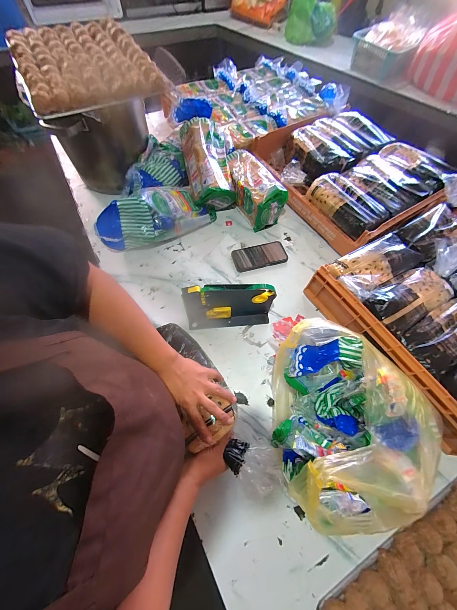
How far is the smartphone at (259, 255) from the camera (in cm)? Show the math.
Edges: (233, 262), (285, 250)
Physical size across the line of sight ~ 16.6 cm
Size in the image = sqrt((285 - 233)**2 + (262 - 250)**2) = 53 px
Focal length ~ 230 px
Distance from the camera = focal length * physical size / size in the image = 230 * 16.6 / 53 = 72.0 cm
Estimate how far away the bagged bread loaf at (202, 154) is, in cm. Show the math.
Edges: (192, 98), (216, 211)
Physical size across the line of sight ~ 37.6 cm
Size in the image = sqrt((216 - 192)**2 + (211 - 98)**2) = 116 px
Distance from the camera = focal length * physical size / size in the image = 230 * 37.6 / 116 = 74.6 cm
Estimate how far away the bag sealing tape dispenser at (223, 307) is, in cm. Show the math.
Edges: (183, 304), (276, 296)
Physical size across the line of sight ~ 22.7 cm
Size in the image = sqrt((276 - 183)**2 + (304 - 296)**2) = 93 px
Distance from the camera = focal length * physical size / size in the image = 230 * 22.7 / 93 = 56.1 cm
